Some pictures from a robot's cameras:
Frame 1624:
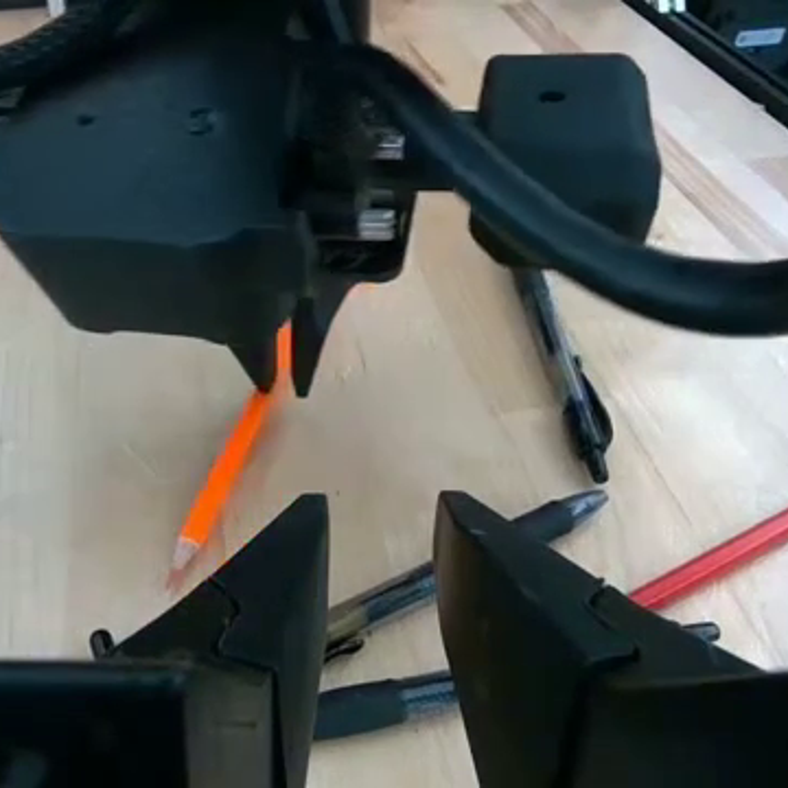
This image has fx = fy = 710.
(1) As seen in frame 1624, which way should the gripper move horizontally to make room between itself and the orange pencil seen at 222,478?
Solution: right
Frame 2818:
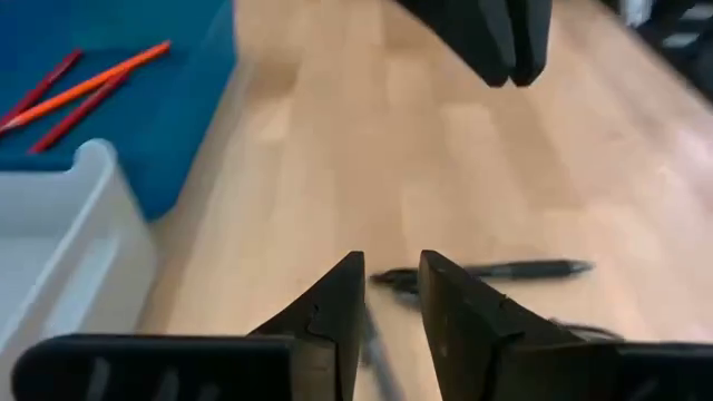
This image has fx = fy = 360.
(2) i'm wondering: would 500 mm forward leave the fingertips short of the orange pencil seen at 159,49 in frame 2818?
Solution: no
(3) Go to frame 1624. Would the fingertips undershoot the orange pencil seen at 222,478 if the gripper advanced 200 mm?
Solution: no
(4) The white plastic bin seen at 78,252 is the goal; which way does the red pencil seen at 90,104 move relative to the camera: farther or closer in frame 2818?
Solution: closer
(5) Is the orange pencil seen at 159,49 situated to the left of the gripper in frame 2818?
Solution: yes
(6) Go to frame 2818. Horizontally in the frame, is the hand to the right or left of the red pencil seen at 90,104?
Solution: right
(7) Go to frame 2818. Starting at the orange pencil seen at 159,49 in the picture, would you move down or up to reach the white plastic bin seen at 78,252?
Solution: down
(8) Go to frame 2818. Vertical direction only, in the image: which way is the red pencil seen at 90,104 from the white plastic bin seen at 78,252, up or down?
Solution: up
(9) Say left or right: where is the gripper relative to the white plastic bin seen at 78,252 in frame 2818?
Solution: right
